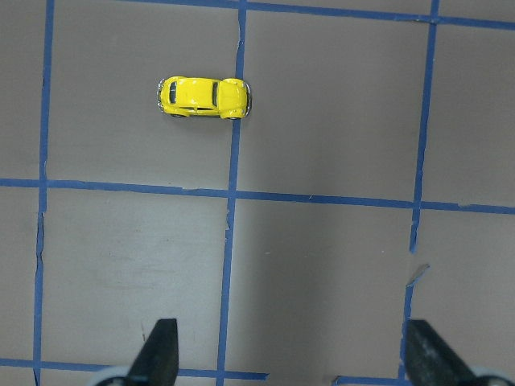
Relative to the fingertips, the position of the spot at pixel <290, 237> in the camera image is higher.
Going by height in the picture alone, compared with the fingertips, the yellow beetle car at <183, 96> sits higher.
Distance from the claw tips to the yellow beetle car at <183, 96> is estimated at 13.6 inches.
